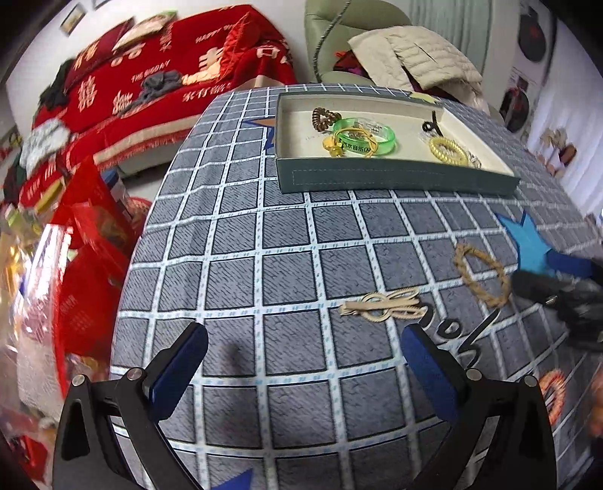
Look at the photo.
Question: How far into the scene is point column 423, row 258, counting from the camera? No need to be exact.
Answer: 0.16m.

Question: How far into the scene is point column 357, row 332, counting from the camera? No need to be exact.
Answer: 0.13m.

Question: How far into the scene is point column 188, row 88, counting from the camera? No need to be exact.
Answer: 0.82m.

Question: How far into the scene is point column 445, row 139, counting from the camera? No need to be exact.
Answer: 0.24m.

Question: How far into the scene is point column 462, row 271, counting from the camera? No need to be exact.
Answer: 0.15m.

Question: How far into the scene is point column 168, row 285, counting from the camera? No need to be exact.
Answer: 0.15m.

